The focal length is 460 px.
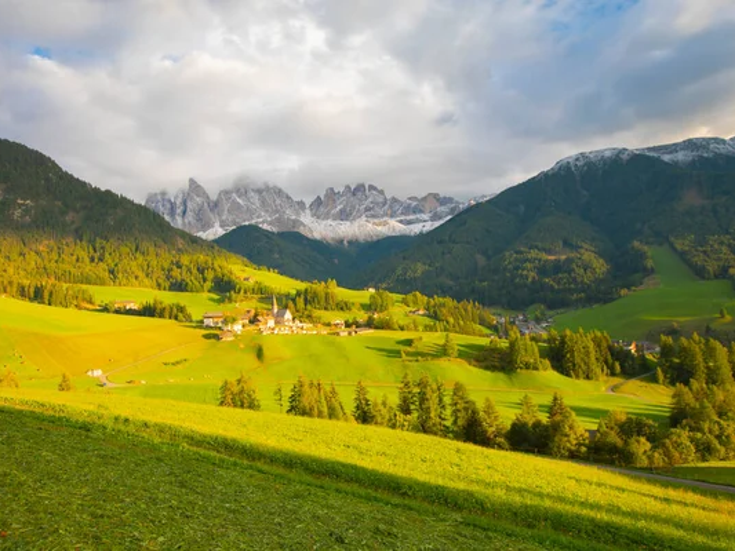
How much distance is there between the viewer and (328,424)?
43.7m

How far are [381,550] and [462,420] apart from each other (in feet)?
180

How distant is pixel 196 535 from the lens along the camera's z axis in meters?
13.1

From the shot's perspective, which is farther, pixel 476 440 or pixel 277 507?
pixel 476 440

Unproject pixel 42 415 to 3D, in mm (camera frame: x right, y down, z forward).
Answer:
(-21064, 9121, 29555)

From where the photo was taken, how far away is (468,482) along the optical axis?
26486 mm

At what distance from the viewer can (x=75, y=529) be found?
1202 centimetres

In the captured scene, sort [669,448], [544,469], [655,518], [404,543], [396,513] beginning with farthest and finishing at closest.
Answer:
1. [669,448]
2. [544,469]
3. [655,518]
4. [396,513]
5. [404,543]

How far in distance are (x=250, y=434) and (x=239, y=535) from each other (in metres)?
20.0

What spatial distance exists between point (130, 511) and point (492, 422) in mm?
56557

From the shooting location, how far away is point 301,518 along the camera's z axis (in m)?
16.2

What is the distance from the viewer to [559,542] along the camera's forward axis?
61.3ft

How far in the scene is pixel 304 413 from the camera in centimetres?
6614

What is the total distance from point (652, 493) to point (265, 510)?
27077 mm

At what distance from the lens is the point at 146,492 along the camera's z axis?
16.5 meters

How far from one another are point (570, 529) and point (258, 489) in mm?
14021

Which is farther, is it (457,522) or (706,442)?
(706,442)

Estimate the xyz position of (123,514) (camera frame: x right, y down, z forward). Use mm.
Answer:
(-7359, 7239, 13812)

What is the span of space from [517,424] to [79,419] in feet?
173

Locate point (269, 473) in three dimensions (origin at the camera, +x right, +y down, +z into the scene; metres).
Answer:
(-5.02, 10.17, 23.62)

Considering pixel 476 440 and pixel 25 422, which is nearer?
pixel 25 422

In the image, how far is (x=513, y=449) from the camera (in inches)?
2433

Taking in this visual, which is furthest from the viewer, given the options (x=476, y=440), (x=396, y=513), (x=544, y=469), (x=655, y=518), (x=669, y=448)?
(x=476, y=440)
